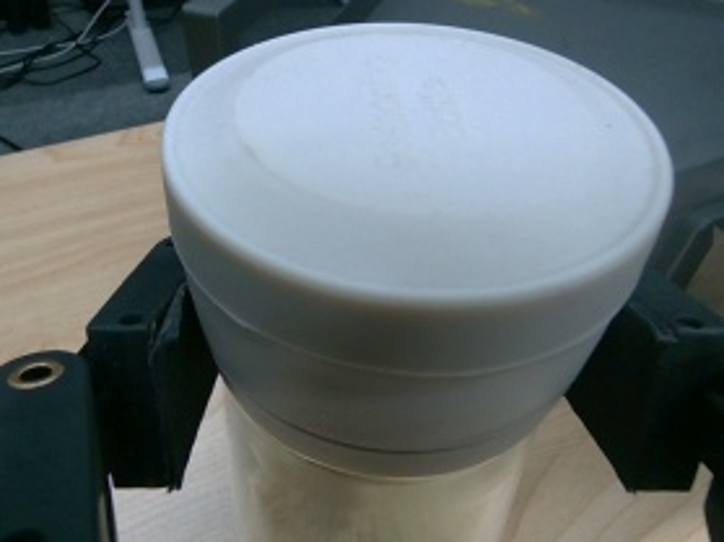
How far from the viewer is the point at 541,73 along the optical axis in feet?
0.273

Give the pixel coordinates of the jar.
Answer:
(408, 250)

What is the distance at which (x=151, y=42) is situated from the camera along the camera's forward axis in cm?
154.9

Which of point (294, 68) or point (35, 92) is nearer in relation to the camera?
point (294, 68)

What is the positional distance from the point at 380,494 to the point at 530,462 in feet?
0.573

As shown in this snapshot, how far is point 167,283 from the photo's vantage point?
0.083 metres

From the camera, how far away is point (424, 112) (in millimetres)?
75

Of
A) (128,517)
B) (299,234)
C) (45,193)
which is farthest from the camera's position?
(45,193)

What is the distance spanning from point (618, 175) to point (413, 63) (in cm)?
3.4

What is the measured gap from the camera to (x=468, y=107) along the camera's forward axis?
7.6cm

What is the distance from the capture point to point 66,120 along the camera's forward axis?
135.4 centimetres

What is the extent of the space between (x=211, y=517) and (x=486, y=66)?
189 millimetres

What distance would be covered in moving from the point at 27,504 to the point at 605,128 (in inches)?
3.08

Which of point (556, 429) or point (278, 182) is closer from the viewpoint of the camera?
point (278, 182)

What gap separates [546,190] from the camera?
66 millimetres

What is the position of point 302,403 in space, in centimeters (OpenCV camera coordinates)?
(-0.7, 1.6, 6.8)

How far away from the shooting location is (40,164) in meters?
0.341

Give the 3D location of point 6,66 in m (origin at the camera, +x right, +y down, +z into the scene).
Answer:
(-0.984, -0.568, 1.497)
